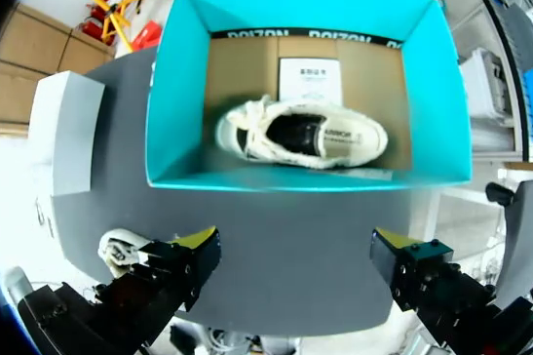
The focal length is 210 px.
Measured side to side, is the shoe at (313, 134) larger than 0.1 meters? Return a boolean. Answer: false
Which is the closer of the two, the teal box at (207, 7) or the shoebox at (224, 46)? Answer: The teal box is closer.
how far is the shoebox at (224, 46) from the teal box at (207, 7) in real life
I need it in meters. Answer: approx 0.098 meters
